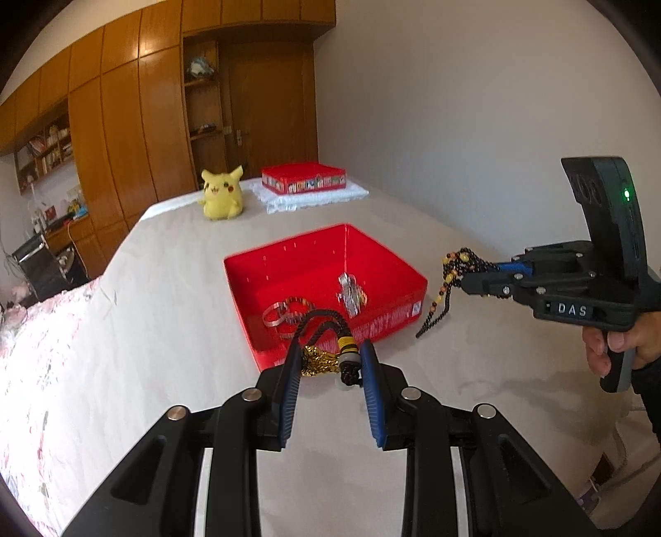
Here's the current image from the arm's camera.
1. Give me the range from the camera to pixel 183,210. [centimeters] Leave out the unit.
83.5
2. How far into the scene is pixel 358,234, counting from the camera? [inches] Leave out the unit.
18.3
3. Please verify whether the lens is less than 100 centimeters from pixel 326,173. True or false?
True
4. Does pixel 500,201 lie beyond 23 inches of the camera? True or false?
True
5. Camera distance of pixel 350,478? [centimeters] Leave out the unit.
19.4
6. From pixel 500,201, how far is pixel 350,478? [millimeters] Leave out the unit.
1191
